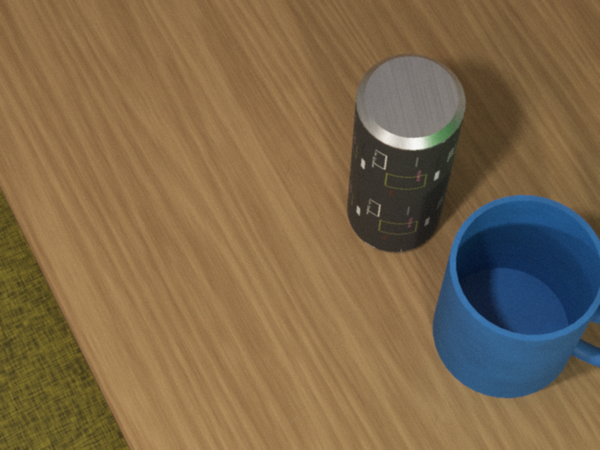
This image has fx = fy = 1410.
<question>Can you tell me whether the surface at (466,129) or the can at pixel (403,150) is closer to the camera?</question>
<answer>The can at pixel (403,150)</answer>
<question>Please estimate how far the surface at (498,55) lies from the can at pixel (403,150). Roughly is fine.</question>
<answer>20 cm</answer>
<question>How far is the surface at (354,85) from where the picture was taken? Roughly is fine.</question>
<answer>83 cm</answer>
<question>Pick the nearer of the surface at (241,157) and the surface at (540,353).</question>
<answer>The surface at (540,353)</answer>
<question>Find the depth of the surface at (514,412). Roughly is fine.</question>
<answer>75 cm</answer>
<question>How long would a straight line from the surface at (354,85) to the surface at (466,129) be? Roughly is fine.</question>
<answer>7 cm</answer>
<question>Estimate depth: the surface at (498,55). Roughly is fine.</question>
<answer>84 cm</answer>
